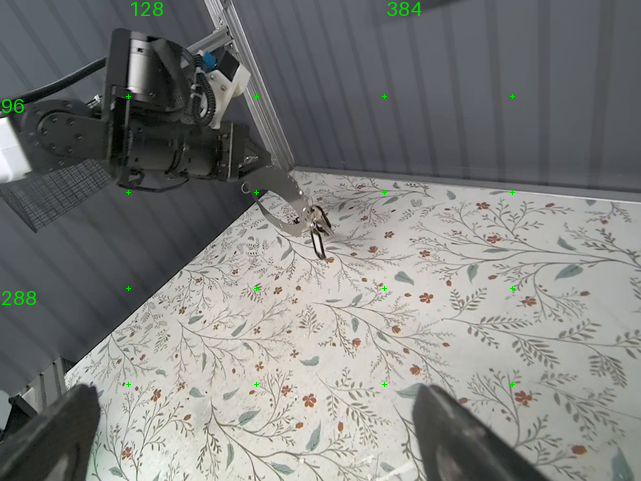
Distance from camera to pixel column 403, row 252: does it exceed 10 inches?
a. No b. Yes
b. Yes
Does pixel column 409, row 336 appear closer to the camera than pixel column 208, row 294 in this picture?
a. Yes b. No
a. Yes
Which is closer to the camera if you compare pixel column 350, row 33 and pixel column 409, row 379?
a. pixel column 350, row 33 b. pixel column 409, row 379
b. pixel column 409, row 379
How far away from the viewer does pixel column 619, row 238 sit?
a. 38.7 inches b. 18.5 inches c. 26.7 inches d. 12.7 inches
b. 18.5 inches
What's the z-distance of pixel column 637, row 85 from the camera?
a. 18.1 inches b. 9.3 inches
a. 18.1 inches
